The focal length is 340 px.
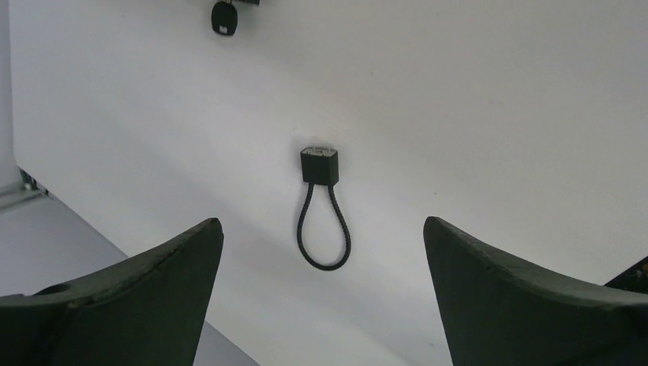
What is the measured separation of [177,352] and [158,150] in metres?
0.361

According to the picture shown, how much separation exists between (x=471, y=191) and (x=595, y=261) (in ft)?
0.358

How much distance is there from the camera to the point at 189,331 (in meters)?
0.113

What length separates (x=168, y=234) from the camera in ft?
1.535

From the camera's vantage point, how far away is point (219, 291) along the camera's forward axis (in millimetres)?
469

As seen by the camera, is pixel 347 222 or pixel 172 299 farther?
pixel 347 222

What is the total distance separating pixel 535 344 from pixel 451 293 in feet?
0.154

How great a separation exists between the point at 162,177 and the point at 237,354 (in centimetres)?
28.7

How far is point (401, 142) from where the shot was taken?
29.3 cm

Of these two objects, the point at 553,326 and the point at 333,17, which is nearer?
the point at 553,326

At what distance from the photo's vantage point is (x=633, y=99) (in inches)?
8.65

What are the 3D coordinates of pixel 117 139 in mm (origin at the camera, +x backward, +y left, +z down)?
(-439, 267, -57)

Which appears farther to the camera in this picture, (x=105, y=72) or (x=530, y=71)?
(x=105, y=72)

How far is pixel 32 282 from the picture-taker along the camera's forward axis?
20.08 inches

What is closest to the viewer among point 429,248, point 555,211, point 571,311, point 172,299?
point 571,311

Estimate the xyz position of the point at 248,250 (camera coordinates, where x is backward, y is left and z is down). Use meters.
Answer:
(-0.417, 0.093, 0.083)

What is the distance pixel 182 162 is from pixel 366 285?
10.14 inches

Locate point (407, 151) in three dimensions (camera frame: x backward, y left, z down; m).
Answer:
(-0.294, -0.073, -0.027)

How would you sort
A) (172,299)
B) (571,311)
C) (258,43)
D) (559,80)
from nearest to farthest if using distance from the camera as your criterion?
(571,311), (172,299), (559,80), (258,43)

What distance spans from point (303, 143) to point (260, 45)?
98 mm

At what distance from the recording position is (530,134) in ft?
0.823

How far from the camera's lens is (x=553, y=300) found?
0.211 ft

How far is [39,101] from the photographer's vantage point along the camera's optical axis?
0.475 metres
